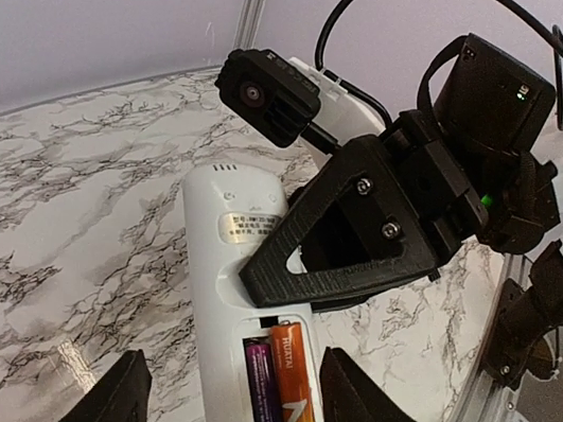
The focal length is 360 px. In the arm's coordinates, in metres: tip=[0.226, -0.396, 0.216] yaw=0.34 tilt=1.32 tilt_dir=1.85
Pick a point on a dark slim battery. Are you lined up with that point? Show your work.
Dark slim battery: pixel (267, 410)
Going straight down, the gripper lands at: (222, 385)
Gap right in the image ≈ 0.015 m
Gap up in the image ≈ -0.008 m
Image right, in the arm's axes = (cos(yaw), sin(yaw)) = (cos(0.34), sin(0.34)) = (0.943, 0.333)
Image up, in the arm's axes = (-sin(yaw), cos(yaw)) = (-0.333, 0.943)
Move = gap right × image right + gap up × image up = 0.015 × (0.943, 0.333) + (-0.008) × (-0.333, 0.943) = (0.017, -0.003) m
Goal = tip + move = (0.226, -0.396) + (0.017, -0.003) = (0.243, -0.399) m
Distance to move = √(0.017² + (-0.003)²) = 0.017 m
Lined up (within 0.02 m)? 0.017 < 0.02, so yes
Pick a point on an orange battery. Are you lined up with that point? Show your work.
Orange battery: pixel (285, 336)
Going straight down, the gripper lands at: (222, 385)
Gap right in the image ≈ 0.019 m
Gap up in the image ≈ 0.015 m
Image right, in the arm's axes = (cos(yaw), sin(yaw)) = (cos(0.34), sin(0.34)) = (0.943, 0.333)
Image up, in the arm's axes = (-sin(yaw), cos(yaw)) = (-0.333, 0.943)
Move = gap right × image right + gap up × image up = 0.019 × (0.943, 0.333) + 0.015 × (-0.333, 0.943) = (0.013, 0.020) m
Goal = tip + move = (0.226, -0.396) + (0.013, 0.020) = (0.239, -0.376) m
Distance to move = √(0.013² + 0.020²) = 0.024 m
Lined up (within 0.02 m)? 0.024 ≥ 0.02, so no
